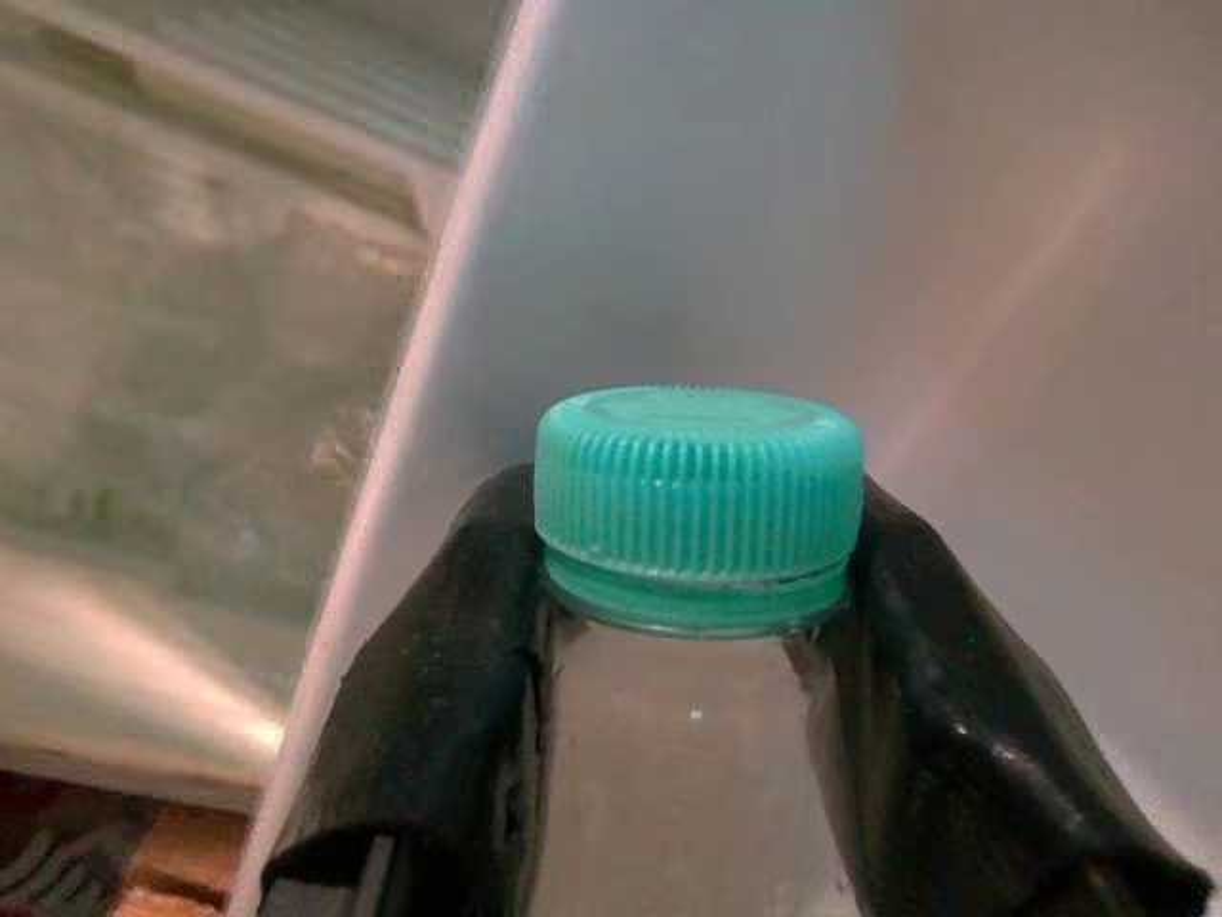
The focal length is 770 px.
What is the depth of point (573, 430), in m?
0.069
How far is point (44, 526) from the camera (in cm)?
33.2
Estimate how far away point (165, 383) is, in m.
0.318
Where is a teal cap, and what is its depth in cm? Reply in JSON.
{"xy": [697, 511], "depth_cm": 6.4}
